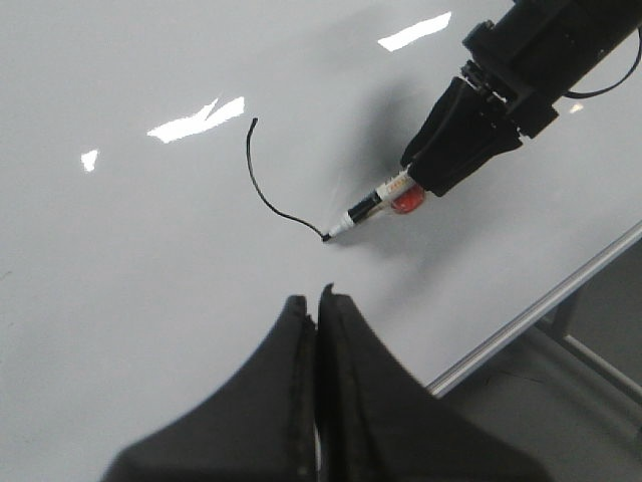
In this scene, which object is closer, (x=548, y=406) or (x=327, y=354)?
(x=327, y=354)

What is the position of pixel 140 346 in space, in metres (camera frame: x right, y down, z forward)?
(-0.122, 0.087, 0.335)

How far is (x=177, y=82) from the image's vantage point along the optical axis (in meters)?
0.338

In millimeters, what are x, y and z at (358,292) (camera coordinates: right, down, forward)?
(31, 62, 411)

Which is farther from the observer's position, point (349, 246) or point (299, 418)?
point (349, 246)

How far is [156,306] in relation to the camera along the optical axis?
338 mm

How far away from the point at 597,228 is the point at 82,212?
50.5 centimetres

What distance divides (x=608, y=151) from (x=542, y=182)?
0.352ft

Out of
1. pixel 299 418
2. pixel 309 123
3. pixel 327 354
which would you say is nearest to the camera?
pixel 299 418

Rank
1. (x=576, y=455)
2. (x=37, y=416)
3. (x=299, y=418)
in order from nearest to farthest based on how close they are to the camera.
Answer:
(x=299, y=418), (x=37, y=416), (x=576, y=455)

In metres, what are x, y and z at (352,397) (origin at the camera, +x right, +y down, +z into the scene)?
(0.005, 0.027, 0.074)

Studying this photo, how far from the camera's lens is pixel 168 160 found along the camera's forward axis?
0.338 m

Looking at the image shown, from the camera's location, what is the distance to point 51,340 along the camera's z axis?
1.017ft

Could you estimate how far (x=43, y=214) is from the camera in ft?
1.002

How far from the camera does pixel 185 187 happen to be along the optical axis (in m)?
0.344

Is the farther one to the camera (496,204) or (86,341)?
(496,204)

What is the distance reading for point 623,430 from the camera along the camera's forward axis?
3.708 ft

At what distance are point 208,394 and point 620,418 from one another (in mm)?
1163

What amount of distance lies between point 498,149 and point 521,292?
0.738ft

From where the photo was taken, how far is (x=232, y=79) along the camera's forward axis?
35.5 centimetres

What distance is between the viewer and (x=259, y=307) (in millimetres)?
372

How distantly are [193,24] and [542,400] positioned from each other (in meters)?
1.215

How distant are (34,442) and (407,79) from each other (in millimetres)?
378
